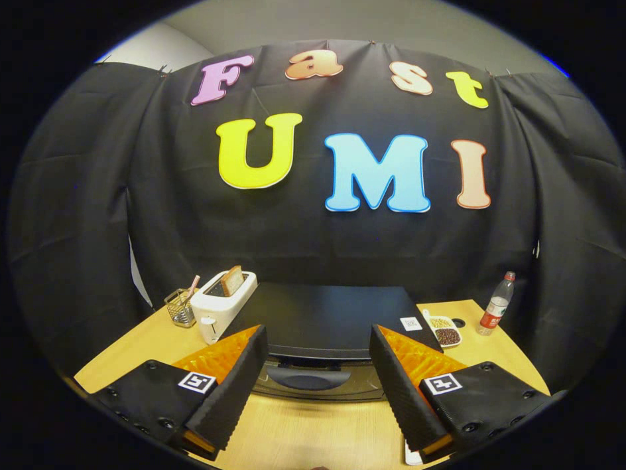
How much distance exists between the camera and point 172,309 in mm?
500

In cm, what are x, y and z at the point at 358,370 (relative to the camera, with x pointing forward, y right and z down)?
(22.8, 5.8, 21.0)

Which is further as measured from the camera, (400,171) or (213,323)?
(400,171)

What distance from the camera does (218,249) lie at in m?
0.73

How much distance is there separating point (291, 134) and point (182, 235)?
594mm

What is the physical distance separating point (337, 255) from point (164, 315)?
2.201 ft

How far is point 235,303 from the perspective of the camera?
0.42 meters

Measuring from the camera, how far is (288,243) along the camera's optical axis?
0.71 meters

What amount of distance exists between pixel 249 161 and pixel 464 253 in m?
0.88

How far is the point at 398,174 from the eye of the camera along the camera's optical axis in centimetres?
64.3

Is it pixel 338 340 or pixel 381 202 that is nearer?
pixel 338 340

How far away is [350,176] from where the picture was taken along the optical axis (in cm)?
65.8

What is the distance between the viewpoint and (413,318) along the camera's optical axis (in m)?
0.31

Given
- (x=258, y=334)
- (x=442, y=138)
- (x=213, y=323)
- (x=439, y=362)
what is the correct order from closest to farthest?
(x=439, y=362)
(x=258, y=334)
(x=213, y=323)
(x=442, y=138)

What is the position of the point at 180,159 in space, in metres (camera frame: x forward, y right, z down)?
(0.679, -0.537, -0.347)

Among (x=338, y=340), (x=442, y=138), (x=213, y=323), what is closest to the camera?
(x=338, y=340)

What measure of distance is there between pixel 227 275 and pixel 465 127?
1.02 meters

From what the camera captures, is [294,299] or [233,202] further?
[233,202]

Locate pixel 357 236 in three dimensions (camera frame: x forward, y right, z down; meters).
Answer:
(0.690, 0.146, 0.006)

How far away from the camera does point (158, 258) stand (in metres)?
0.75

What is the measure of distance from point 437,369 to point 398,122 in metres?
0.80

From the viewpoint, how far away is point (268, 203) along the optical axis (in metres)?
0.69

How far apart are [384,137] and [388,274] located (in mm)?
549
